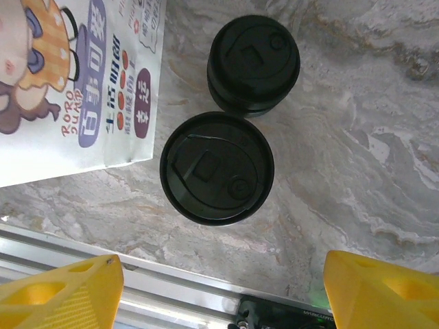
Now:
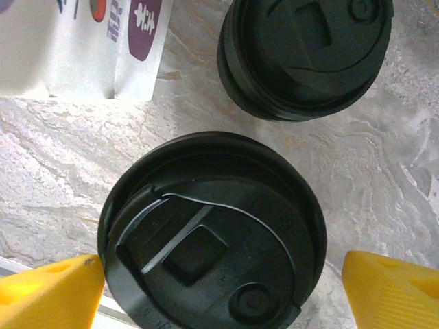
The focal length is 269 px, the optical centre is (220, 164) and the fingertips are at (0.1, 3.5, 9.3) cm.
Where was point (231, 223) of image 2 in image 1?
[220, 147]
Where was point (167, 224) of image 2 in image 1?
[191, 152]
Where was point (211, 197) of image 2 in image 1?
[208, 135]
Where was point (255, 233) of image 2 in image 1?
[231, 149]
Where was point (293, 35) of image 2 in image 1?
[242, 63]
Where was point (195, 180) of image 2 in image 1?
[200, 126]
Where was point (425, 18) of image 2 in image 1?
[330, 39]
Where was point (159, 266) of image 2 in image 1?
[191, 174]
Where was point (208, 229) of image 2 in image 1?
[211, 151]
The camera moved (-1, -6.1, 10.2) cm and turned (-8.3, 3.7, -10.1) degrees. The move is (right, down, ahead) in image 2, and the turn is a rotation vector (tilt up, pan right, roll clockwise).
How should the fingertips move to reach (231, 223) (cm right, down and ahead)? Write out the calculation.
Same point in image 1: (220, 147)
Lens distortion: small
Corrected for the turn = (220, 147) rotated by (8.3, -3.7, 10.1) degrees = (209, 106)
Disparity in y = 106 - 223 = -117 px
Pixels from centre = 106 - 164 = -58 px
Depth = (focal length · move down - pixels from centre · move ahead) / disparity = (269 · (-6.1) - (-58) · 10.2) / (-117) = (-1640.9 - (-591.6)) / (-117) = -1049.3 / (-117) = 9.0 cm
Right of the camera = (x - centre x) · depth / focal length = (231 - 220) · 9.0 / 269 = 0.4 cm
Down from the camera = (y - centre y) · depth / focal length = (223 - 164) · 9.0 / 269 = 2.0 cm
Offset = (right, down, depth) - fingertips = (0.4, 2.0, 9.0) - (0.1, 3.5, 9.3) = (0.3, -1.5, -0.3) cm
If I closed now, would that point be between the fingertips? maybe
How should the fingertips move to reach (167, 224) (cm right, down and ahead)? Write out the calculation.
Same point in image 1: (191, 152)
Lens distortion: small
Corrected for the turn = (191, 152) rotated by (8.3, -3.7, 10.1) degrees = (179, 106)
Disparity in y = 106 - 224 = -118 px
Pixels from centre = 106 - 164 = -58 px
Depth = (focal length · move down - pixels from centre · move ahead) / disparity = (269 · (-6.1) - (-58) · 10.2) / (-118) = (-1640.9 - (-591.6)) / (-118) = -1049.3 / (-118) = 8.9 cm
Right of the camera = (x - centre x) · depth / focal length = (167 - 220) · 8.9 / 269 = -1.8 cm
Down from the camera = (y - centre y) · depth / focal length = (224 - 164) · 8.9 / 269 = 2.0 cm
Offset = (right, down, depth) - fingertips = (-1.8, 2.0, 8.9) - (0.1, 3.5, 9.3) = (-1.9, -1.5, -0.4) cm
If I closed now, would that point be between the fingertips? maybe
